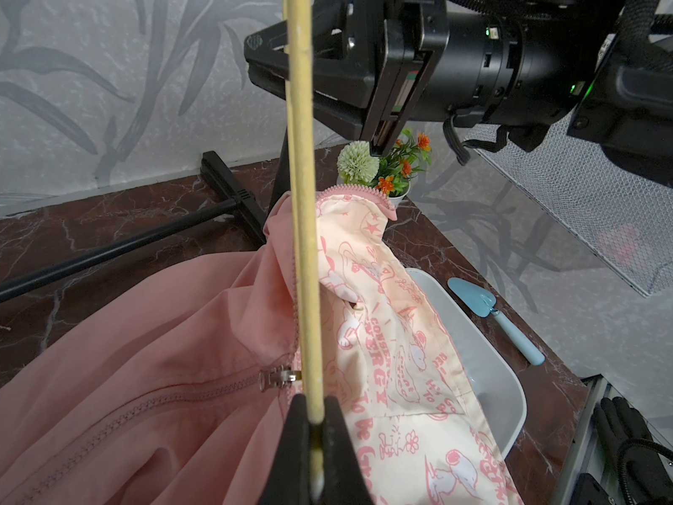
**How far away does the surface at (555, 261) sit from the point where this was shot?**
around 58.3 cm

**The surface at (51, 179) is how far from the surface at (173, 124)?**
around 18.8 cm

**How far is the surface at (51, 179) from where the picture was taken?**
around 39.3 cm

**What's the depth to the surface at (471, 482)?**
around 21.4 cm

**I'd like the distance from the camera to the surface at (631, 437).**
around 49.3 cm

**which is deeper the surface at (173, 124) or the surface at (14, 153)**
the surface at (173, 124)

